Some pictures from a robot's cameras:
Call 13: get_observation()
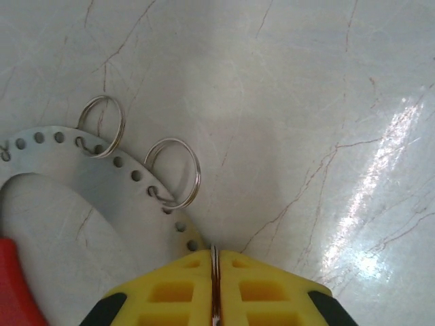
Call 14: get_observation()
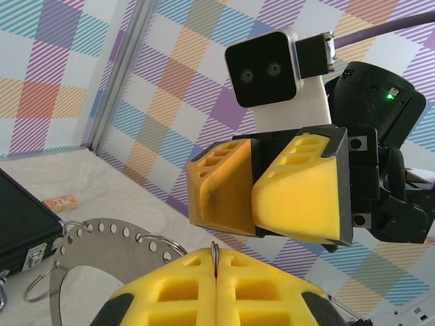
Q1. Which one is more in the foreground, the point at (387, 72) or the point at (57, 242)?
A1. point at (387, 72)

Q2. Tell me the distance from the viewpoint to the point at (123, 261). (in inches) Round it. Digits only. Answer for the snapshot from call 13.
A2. 4

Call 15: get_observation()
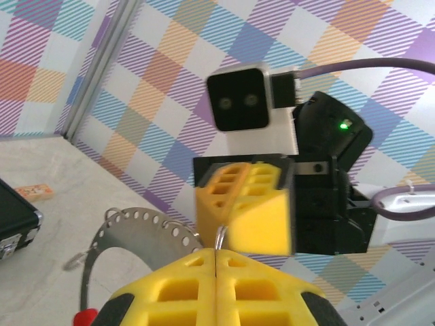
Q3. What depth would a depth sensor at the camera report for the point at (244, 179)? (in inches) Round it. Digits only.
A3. 6

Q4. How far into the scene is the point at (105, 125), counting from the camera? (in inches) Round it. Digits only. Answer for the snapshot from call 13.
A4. 4

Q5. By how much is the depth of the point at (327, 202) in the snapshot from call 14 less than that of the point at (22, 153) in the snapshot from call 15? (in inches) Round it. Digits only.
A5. 19

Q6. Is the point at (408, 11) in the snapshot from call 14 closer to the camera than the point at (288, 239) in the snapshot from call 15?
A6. no

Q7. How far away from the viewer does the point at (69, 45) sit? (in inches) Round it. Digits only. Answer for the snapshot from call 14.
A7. 24

